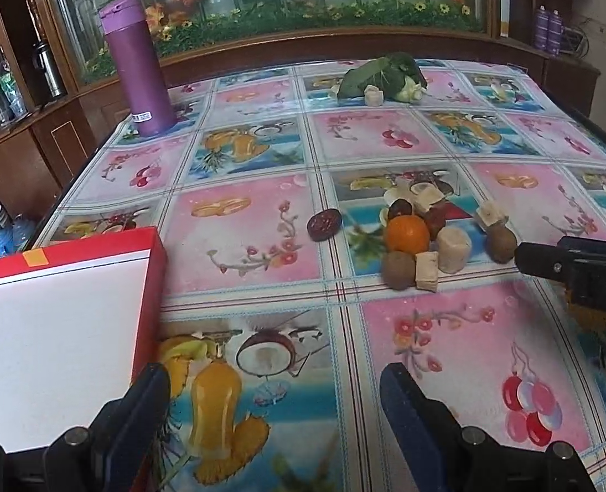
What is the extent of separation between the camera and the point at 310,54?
1161mm

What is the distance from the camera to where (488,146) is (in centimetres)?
34.3

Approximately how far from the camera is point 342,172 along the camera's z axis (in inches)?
12.32

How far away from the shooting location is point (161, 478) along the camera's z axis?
13.3cm

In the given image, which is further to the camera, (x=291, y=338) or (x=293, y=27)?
(x=293, y=27)

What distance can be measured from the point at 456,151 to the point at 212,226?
0.260 m

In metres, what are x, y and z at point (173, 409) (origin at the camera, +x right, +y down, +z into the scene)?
(-0.071, 0.089, 0.163)

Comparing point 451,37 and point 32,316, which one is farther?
point 451,37

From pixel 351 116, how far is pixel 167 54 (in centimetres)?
108.2

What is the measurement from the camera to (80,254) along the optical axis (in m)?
0.234

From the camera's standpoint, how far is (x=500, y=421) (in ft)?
0.458

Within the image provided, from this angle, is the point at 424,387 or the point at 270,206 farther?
the point at 270,206

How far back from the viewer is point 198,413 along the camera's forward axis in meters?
0.160

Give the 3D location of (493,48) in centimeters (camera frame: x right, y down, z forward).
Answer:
(83.1, -86.1, 112.3)

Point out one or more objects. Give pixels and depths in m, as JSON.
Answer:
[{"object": "red tray", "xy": [154, 278], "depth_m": 0.210}]

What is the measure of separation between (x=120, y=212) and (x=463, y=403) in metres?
0.337

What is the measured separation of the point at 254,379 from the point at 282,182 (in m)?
0.187

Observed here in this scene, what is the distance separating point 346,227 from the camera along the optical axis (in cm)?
25.8
